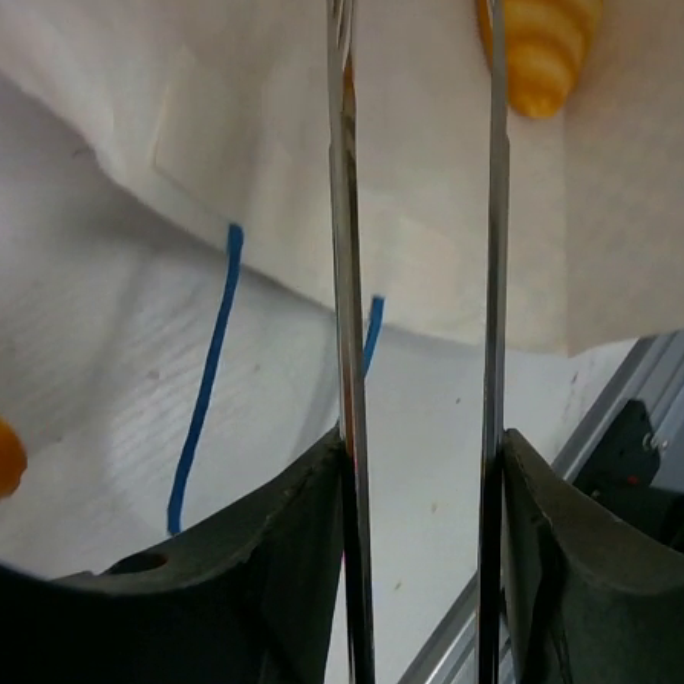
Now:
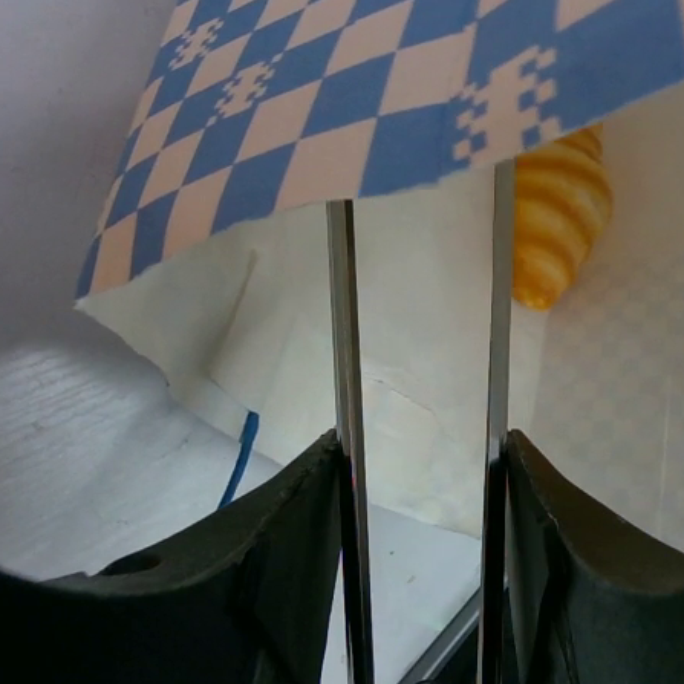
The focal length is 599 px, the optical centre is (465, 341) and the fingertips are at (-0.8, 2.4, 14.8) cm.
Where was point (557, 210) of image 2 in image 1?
out of view
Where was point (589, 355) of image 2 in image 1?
[610, 147]
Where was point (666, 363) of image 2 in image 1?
out of view
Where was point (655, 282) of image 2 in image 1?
[664, 47]
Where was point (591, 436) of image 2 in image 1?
[625, 224]
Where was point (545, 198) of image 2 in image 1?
out of view
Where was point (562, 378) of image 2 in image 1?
[588, 181]
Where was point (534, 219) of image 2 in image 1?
[515, 16]
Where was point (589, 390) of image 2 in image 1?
[617, 182]
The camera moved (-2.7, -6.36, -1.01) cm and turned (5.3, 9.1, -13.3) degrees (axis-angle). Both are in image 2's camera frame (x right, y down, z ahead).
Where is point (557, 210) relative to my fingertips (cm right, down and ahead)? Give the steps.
Match in image 1: out of view, so can't triangulate
Depth ≈ 32.0 cm
Right of the camera = (x - centre x) · depth / focal length = (557 - 465) · 32.0 / 599 = 4.9 cm
Down from the camera = (y - centre y) · depth / focal length = (210 - 341) · 32.0 / 599 = -7.0 cm
From the fingertips = (right, down, depth) - fingertips = (4.9, -7.0, 32.0) - (-0.8, 2.4, 14.8) = (5.7, -9.4, 17.2) cm
Is that point where the fingertips would close? no
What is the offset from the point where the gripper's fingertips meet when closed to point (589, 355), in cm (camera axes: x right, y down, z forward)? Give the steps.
Match in image 1: (610, 147)
Lens distortion: small
With the camera's turn undone = (610, 147) rotated by (-5.3, -9.1, 13.3) degrees = (543, 237)
Shift in y = 237 - 355 = -118 px
Pixels from centre = 237 - 341 = -104 px
Depth = (focal length · move down - pixels from centre · move ahead) / shift = (599 · (-6.36) - (-104) · (-1.01)) / (-118) = (-3809.64 - 105.04) / (-118) = -3914.68 / (-118) = 33.2 cm
Right of the camera = (x - centre x) · depth / focal length = (589 - 465) · 33.2 / 599 = 6.9 cm
Down from the camera = (y - centre y) · depth / focal length = (355 - 341) · 33.2 / 599 = 0.8 cm
From the fingertips = (right, down, depth) - fingertips = (6.9, 0.8, 33.2) - (-0.8, 2.4, 14.8) = (7.7, -1.6, 18.4) cm
Is that point where the fingertips would close? no
